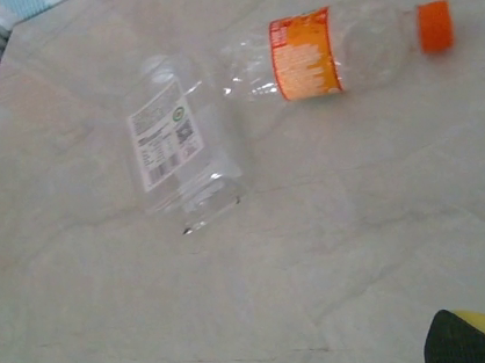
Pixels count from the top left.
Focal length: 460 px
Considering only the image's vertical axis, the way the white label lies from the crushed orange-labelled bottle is down.
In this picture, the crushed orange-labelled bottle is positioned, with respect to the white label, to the right.
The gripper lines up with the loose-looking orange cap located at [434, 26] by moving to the right.
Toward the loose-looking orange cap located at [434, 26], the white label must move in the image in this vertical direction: up.
